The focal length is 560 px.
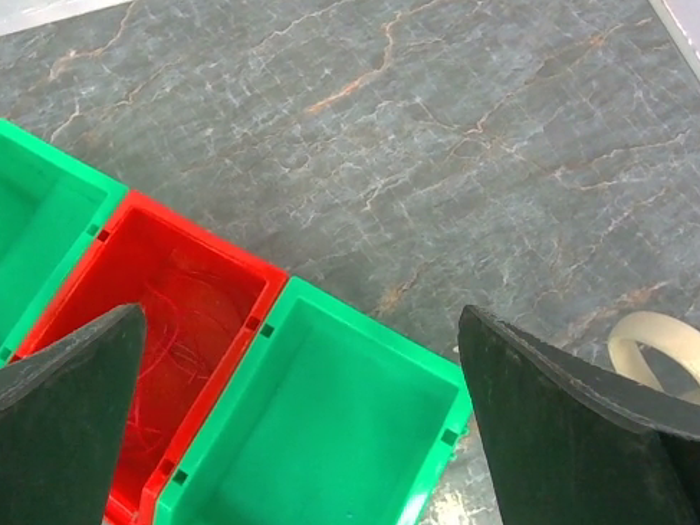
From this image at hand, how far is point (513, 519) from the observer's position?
11.6 centimetres

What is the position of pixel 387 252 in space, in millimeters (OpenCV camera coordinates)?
(26, -8, 408)

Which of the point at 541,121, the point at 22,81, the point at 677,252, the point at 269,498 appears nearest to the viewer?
the point at 269,498

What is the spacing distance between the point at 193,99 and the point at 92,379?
38.8cm

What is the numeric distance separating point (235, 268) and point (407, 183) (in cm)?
15.5

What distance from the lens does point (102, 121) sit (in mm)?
456

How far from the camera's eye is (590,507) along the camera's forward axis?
86mm

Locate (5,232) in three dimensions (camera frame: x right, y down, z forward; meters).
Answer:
(-0.264, -0.023, 0.409)

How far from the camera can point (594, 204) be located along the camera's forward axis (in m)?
0.412

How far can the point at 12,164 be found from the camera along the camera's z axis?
1.264ft

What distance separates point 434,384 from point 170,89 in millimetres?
326

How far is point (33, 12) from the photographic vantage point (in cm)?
49.3

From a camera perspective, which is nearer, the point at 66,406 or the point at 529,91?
the point at 66,406

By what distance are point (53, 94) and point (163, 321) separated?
0.239m

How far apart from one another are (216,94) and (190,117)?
2.9 centimetres

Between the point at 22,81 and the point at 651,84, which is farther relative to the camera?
the point at 22,81

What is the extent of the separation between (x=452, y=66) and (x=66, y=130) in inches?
12.81

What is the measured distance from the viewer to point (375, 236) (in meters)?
0.412

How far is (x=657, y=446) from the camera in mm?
70

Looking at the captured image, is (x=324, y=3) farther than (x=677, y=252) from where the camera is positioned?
Yes

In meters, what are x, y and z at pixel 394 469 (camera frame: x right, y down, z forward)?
(0.027, 0.130, 0.360)

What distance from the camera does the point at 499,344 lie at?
12.3 centimetres

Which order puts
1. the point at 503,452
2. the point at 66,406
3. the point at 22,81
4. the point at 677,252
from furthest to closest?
1. the point at 22,81
2. the point at 677,252
3. the point at 503,452
4. the point at 66,406
